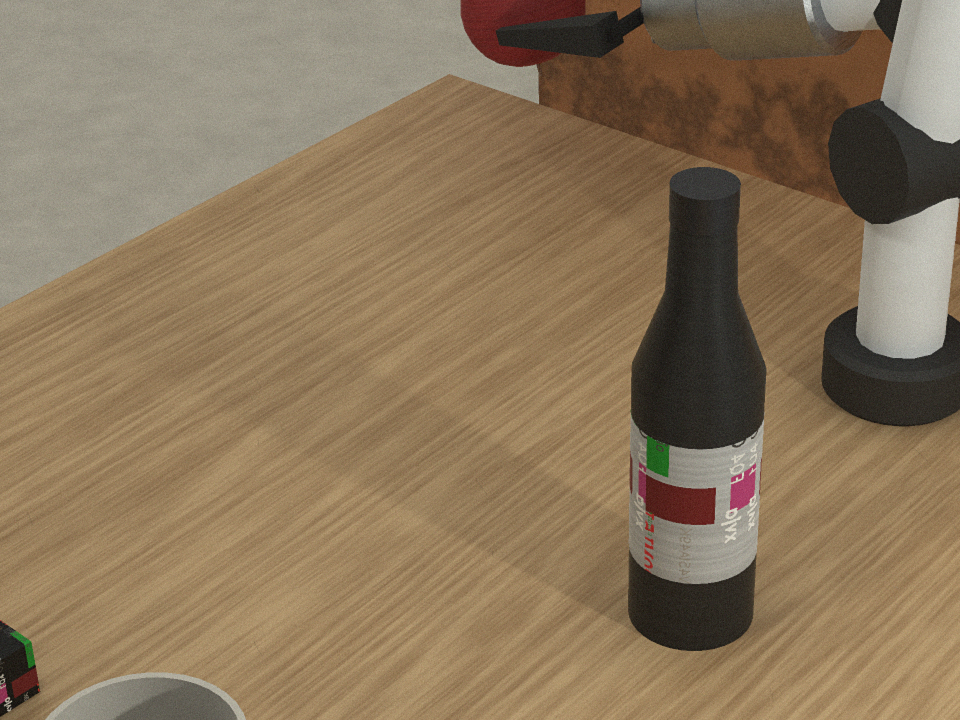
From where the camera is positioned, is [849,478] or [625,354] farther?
[625,354]

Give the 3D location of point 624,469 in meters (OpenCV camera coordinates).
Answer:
(0.076, 0.058, 1.133)

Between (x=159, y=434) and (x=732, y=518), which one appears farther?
(x=159, y=434)

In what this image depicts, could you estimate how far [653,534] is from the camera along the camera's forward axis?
38.61 inches

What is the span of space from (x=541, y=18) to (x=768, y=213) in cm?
19.0

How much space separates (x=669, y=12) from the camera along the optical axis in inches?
51.08

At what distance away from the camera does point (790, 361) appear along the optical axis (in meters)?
1.217

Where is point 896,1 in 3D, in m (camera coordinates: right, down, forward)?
(0.233, -0.200, 1.201)

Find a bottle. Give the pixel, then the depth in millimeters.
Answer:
[696, 432], 941 millimeters

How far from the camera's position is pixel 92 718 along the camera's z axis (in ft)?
2.747

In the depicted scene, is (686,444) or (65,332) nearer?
(686,444)

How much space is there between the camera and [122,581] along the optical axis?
3.488ft

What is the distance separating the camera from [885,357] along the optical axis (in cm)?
115.3

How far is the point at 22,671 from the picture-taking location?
0.980 meters

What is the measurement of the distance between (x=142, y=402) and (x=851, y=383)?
390 mm

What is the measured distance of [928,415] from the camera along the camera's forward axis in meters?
1.153

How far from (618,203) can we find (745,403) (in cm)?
45.7

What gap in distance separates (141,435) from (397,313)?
0.600 feet
